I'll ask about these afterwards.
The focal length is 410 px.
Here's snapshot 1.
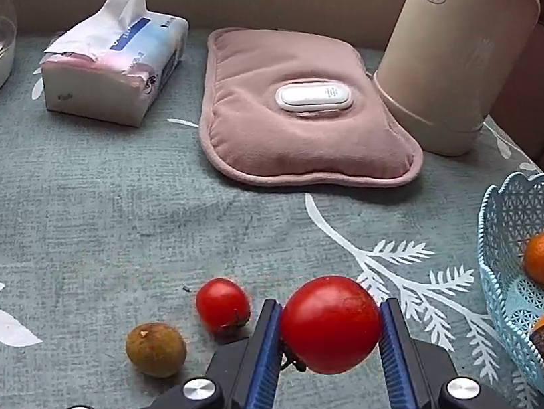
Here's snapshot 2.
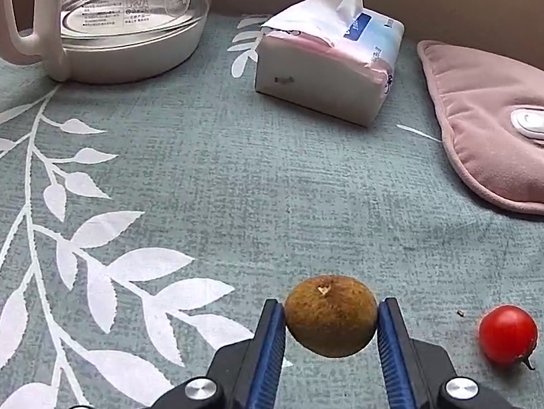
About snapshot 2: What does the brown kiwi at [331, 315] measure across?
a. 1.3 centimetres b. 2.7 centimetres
b. 2.7 centimetres
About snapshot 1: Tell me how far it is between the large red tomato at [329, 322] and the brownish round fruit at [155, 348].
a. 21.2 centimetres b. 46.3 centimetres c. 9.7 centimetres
c. 9.7 centimetres
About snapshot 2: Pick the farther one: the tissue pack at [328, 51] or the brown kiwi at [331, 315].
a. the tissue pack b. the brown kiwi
a. the tissue pack
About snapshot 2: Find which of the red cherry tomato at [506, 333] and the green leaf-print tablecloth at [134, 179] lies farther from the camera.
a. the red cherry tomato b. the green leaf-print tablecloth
b. the green leaf-print tablecloth
